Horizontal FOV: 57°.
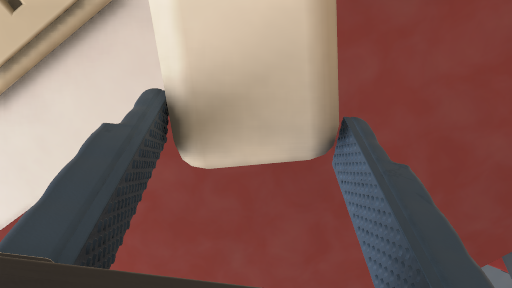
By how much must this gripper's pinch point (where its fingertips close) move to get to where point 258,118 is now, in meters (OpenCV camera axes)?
(0.002, -0.003, -0.028)

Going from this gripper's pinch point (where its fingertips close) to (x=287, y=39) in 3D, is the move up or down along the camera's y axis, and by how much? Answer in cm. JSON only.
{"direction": "up", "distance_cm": 3.1}

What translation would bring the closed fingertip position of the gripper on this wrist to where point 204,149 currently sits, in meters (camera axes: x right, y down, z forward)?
(-0.019, 0.009, -0.023)

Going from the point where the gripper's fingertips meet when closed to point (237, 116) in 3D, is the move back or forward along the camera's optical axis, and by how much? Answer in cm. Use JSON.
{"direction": "back", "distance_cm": 2.9}

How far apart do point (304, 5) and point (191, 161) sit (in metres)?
0.075

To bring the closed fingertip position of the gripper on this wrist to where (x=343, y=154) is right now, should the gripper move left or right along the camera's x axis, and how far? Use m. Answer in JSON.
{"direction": "right", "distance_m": 0.037}

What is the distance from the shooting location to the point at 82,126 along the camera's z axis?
1.633 ft

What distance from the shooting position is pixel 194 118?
180mm

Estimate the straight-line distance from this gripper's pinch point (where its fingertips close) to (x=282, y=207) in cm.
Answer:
33.5

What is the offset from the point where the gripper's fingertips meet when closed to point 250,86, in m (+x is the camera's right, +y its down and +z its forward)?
(-0.001, -0.015, -0.033)

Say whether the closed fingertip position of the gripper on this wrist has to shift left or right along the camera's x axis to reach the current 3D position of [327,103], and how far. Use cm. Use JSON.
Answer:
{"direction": "right", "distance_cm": 2.9}

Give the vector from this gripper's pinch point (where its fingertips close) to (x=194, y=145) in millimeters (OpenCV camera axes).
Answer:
(-23, 7, -23)

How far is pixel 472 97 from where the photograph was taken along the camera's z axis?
1.572 feet

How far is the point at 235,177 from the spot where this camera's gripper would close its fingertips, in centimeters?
31.3

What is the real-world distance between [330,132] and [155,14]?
80 millimetres

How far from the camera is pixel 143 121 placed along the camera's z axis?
16.5 centimetres

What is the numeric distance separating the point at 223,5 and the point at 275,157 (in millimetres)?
63

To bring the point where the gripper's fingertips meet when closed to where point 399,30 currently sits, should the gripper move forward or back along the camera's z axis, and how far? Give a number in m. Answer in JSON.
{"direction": "forward", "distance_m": 0.244}

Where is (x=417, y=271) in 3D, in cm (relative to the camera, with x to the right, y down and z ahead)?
(3.8, 3.0, 11.0)

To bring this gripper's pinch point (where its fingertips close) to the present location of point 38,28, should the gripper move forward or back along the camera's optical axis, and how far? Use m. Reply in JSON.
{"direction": "forward", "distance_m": 0.207}
